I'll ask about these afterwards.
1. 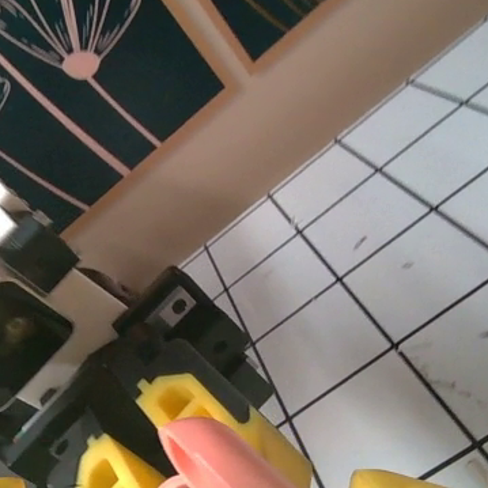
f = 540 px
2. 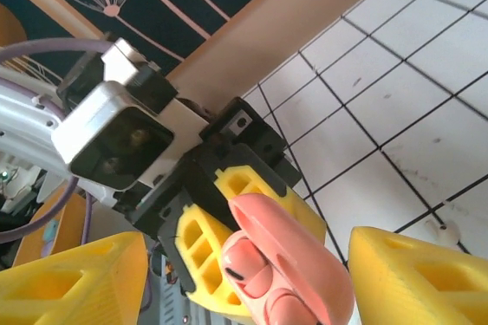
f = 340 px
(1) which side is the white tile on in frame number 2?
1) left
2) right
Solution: 2) right
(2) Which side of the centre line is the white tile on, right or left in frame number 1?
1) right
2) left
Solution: 1) right
